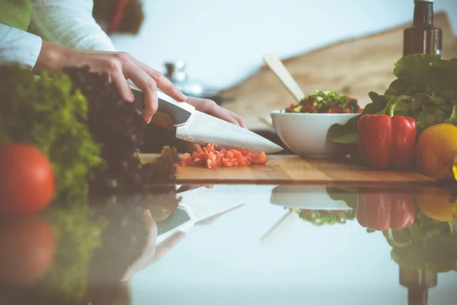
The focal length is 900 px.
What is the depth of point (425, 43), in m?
1.618
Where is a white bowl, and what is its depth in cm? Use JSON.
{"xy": [308, 132], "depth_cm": 157.1}
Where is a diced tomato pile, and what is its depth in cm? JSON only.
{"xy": [223, 158], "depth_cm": 142.5}
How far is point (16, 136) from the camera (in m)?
1.011
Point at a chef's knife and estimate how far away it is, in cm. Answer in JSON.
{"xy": [206, 126], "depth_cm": 145.6}
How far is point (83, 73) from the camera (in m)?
1.125
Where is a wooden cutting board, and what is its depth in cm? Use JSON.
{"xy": [294, 172], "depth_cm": 137.7}
